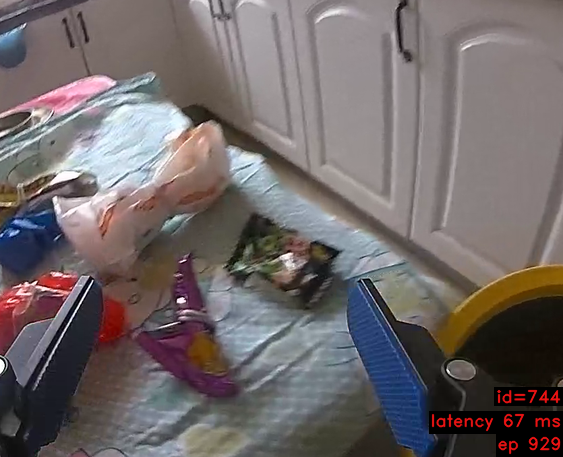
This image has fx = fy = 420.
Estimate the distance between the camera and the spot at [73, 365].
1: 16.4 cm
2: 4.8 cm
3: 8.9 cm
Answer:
3
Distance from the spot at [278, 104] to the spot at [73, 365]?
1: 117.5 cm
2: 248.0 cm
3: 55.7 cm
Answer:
1
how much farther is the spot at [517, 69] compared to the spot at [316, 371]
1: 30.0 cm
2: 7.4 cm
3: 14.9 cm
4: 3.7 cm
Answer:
1
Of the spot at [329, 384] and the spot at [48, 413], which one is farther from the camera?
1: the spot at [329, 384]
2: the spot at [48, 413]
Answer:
1
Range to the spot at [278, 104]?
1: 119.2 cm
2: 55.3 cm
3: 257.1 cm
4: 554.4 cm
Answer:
1
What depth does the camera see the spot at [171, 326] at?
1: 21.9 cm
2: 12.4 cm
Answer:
1
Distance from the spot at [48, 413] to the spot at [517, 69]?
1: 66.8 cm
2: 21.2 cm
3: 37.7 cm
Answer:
1
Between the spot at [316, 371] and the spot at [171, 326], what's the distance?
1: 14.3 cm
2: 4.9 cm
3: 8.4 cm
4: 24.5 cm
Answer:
3
